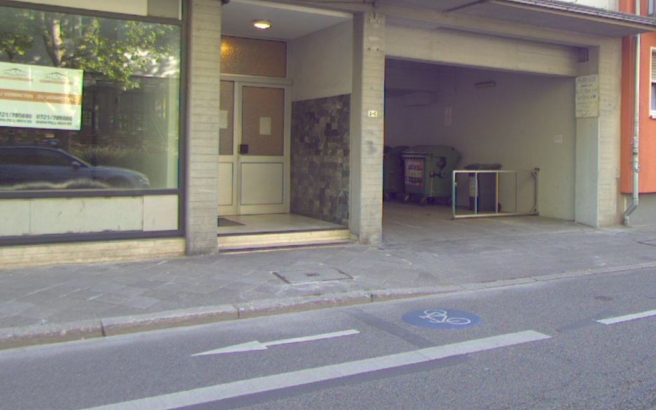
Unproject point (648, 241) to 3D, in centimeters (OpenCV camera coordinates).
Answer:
(526, 58, 1017)

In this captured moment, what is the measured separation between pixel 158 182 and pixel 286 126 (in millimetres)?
3237

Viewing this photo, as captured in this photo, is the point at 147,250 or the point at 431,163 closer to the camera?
the point at 147,250

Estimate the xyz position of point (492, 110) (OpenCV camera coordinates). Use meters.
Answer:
(3.86, -2.12, 14.45)

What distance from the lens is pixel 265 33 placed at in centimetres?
1121

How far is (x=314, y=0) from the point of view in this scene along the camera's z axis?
8887mm

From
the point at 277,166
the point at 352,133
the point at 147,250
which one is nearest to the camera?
the point at 147,250

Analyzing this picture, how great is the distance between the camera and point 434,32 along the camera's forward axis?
414 inches

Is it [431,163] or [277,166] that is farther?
[431,163]

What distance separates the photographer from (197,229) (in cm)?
838

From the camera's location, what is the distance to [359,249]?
28.9ft

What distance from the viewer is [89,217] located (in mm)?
7866

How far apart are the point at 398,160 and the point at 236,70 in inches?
259

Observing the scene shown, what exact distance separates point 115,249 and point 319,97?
4.09m

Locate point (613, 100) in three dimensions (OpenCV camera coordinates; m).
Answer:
(5.58, -1.96, 11.96)

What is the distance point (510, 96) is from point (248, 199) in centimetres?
653

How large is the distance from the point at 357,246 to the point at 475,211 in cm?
467

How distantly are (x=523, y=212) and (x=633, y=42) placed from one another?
3865 mm

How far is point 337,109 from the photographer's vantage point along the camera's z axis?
986cm

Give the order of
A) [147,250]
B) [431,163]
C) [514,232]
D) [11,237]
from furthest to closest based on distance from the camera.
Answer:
[431,163], [514,232], [147,250], [11,237]

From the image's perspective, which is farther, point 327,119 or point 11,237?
point 327,119

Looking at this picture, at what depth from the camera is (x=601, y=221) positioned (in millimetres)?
11997

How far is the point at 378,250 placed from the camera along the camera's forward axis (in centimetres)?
873
